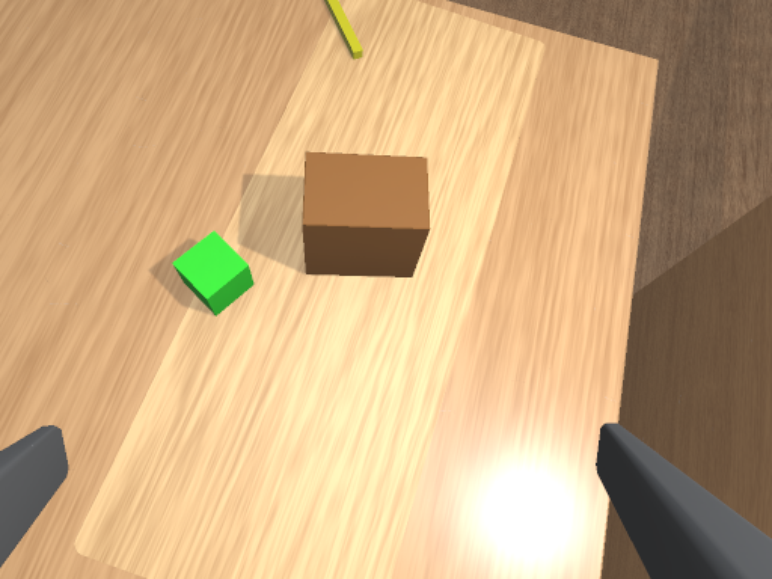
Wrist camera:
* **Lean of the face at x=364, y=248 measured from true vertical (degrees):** 0
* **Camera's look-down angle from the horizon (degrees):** 68
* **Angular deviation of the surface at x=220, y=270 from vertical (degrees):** 90
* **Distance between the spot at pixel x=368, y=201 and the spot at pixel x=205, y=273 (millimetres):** 142
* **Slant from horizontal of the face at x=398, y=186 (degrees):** 0
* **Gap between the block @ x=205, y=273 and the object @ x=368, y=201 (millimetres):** 45
